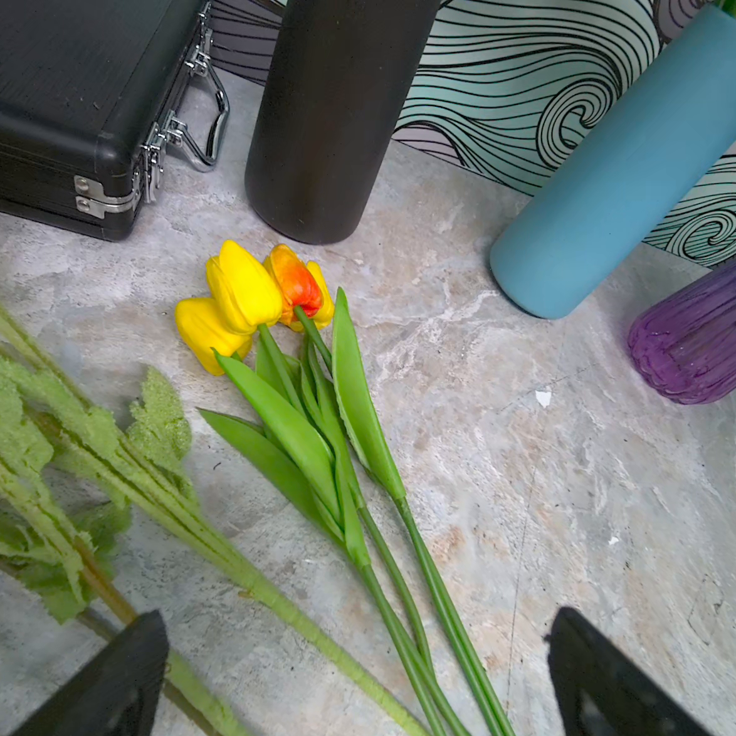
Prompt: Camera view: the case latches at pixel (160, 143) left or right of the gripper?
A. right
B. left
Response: B

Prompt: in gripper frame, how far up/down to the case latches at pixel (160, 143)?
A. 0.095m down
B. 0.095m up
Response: B

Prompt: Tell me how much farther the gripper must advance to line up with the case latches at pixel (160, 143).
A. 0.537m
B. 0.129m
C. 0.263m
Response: C

